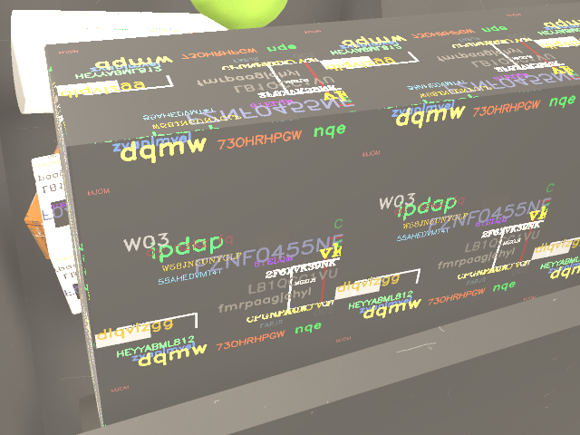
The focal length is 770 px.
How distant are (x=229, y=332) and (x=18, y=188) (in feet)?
1.027

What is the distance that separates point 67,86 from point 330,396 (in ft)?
0.401

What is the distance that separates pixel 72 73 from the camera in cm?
24.3

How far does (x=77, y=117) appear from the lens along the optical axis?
22.3cm

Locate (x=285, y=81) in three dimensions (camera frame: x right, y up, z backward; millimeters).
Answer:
(-1, 44, -249)

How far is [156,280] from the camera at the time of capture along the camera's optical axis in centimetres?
25.0

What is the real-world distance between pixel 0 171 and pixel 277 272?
31.8 cm

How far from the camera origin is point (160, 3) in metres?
0.555

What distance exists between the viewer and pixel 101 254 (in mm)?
236

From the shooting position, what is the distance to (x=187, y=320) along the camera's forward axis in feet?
0.871

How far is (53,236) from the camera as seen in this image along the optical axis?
0.425 m

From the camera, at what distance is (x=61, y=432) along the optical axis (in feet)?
1.400

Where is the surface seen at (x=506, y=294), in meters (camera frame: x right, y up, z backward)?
(0.090, -0.032, -0.319)

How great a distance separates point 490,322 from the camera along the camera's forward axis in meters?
0.226

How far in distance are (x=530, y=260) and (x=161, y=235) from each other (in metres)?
0.156

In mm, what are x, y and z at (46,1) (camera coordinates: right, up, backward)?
(-165, 147, -525)
